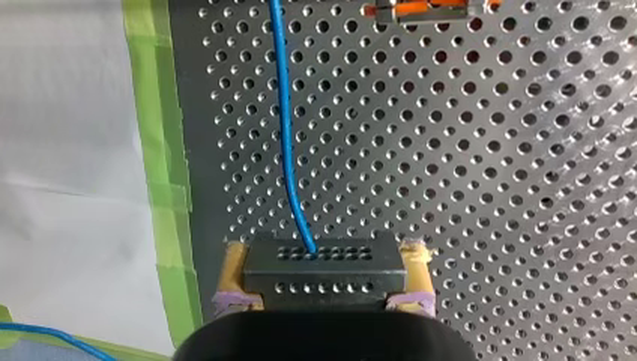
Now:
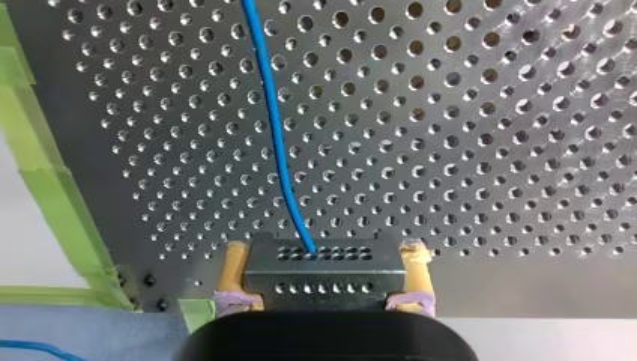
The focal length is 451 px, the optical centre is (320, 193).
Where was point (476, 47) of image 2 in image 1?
[525, 253]
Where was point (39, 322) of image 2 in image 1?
out of view
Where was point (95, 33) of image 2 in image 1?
[248, 190]
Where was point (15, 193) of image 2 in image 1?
[147, 279]
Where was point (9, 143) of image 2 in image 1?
[157, 245]
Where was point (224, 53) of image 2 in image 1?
[338, 220]
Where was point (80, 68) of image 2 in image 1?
[229, 208]
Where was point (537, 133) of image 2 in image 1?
[564, 317]
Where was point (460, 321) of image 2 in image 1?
out of view
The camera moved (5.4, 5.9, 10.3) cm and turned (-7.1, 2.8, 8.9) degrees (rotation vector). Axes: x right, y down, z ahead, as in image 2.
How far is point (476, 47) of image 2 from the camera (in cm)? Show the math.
Match in image 1: (525, 253)
Lens distortion: small
Without the rotation = (525, 253) rotated by (7.1, -2.8, -8.9) degrees = (501, 166)
Disparity in y = 166 - 47 = 119 px
Pixels from centre = 166 - 193 = -27 px
Depth = (focal length * move down - pixels from centre * move ahead) / disparity = (451 * 5.9 - (-27) * 10.3) / 119 = (2660.9 - (-278.1)) / 119 = 2939 / 119 = 24.7 cm
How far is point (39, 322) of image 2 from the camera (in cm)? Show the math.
Match in image 1: out of view, so can't triangulate
Depth by eye ~ 46.1 cm
